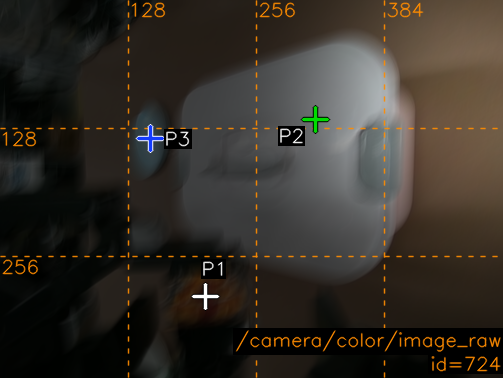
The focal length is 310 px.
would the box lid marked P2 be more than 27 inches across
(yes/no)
no
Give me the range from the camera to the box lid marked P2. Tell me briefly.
Its depth is about 12.0 inches.
